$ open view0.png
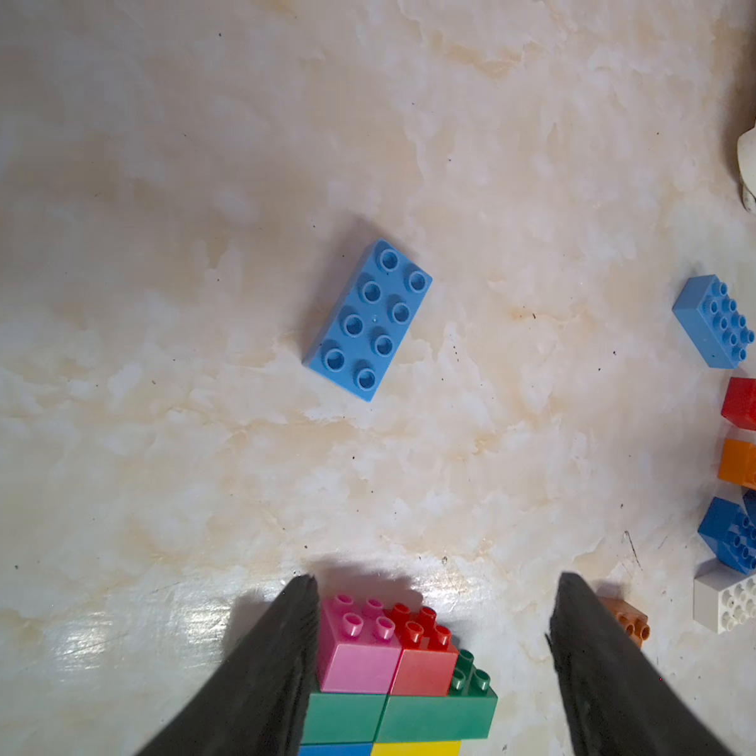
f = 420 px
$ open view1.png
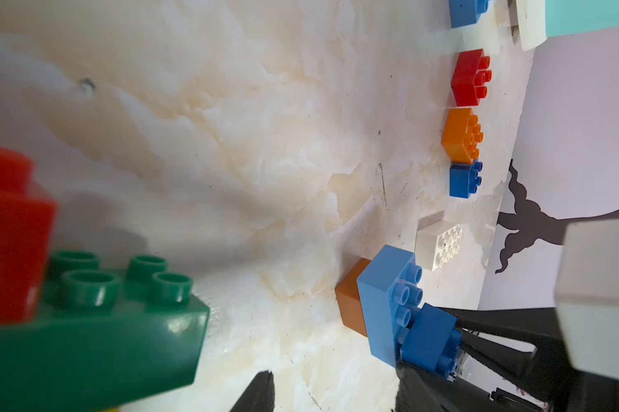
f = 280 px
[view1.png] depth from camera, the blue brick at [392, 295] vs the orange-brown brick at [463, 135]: closer
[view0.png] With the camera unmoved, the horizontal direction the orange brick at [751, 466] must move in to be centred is left.
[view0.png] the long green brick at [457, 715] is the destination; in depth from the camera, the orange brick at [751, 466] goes closer
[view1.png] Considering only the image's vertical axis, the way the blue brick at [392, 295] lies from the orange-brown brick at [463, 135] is down.
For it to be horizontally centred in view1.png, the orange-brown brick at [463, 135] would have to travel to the left.
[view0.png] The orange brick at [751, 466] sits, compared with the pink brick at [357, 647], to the right in the photo.
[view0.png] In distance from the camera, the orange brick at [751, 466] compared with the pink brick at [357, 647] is farther.
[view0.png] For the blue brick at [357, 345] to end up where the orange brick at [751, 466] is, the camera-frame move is 28.1 centimetres right, 8.2 centimetres down and 14.3 centimetres forward.
